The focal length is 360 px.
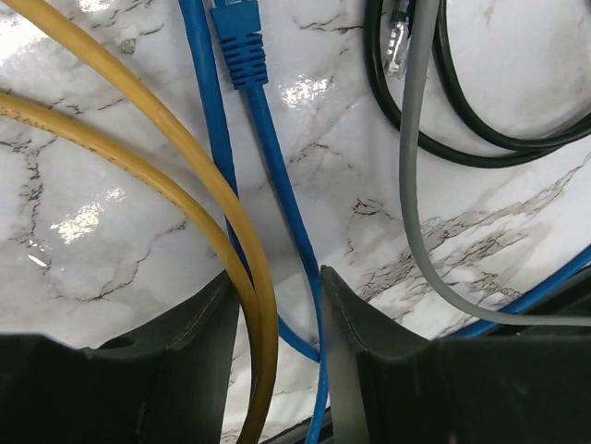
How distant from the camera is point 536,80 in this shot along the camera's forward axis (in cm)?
14.3

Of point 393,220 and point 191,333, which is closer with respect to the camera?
point 191,333

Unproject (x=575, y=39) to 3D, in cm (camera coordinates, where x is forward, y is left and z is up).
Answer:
(13.8, -10.7, 7.2)

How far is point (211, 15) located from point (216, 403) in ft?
0.35

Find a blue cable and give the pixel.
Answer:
(277, 185)

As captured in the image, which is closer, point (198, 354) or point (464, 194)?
point (198, 354)

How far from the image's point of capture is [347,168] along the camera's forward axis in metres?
0.14

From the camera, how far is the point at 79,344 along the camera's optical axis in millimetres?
148

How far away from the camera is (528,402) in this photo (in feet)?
0.11

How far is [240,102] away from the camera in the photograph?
0.12 m

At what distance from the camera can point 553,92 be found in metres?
0.15

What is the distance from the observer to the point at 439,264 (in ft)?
0.60

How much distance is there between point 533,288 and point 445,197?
11.1 centimetres

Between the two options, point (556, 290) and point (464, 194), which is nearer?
point (464, 194)

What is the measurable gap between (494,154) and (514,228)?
0.168 ft

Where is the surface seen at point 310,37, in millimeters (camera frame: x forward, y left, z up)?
(112, -4, 59)

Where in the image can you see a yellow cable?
[161,113]

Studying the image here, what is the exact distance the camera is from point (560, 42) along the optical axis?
137 mm
